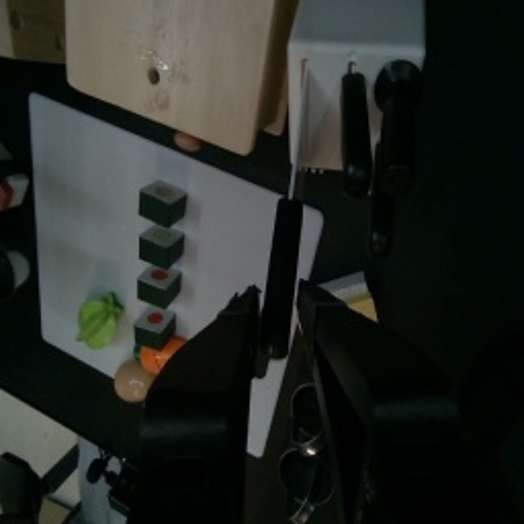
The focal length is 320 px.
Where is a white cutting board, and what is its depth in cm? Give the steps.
Location: (91, 172)
Edges: (79, 358), (165, 148)
Size in the image = √((165 − 79)² + (358 − 148)²) = 227 px
Actual size ≈ 29.0 cm
Depth = focal length × actual size / size in the image = 320 × 29.0 / 227 = 40.9 cm
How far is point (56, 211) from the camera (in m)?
0.409
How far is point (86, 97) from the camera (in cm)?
36.0
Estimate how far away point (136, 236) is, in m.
0.386
